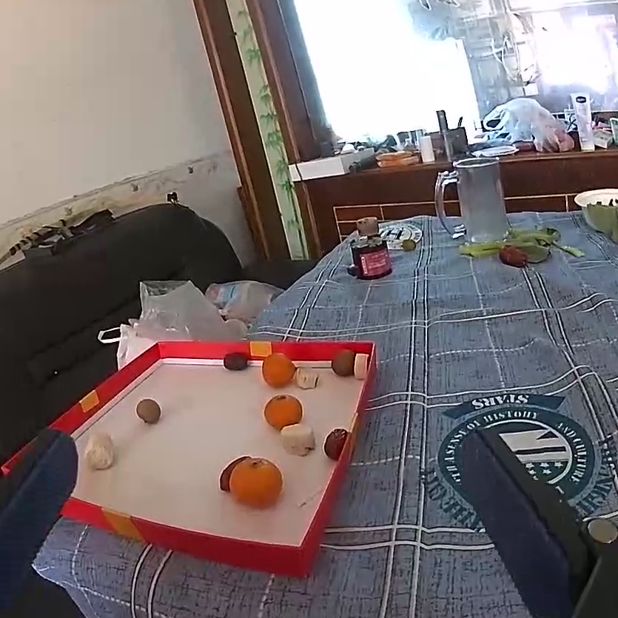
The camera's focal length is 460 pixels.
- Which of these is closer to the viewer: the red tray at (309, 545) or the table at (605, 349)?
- The red tray sits closer.
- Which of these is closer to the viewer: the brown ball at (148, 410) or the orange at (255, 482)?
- The orange sits closer.
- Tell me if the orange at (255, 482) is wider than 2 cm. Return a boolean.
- True
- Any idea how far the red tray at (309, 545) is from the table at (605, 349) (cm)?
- Looks like 33.6 cm.
